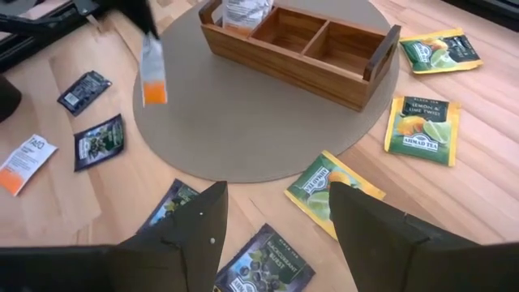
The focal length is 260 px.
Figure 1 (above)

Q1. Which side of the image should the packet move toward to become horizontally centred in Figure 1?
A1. right

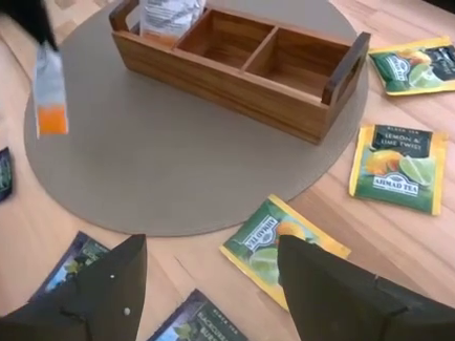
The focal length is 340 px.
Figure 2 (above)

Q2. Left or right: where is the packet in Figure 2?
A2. left

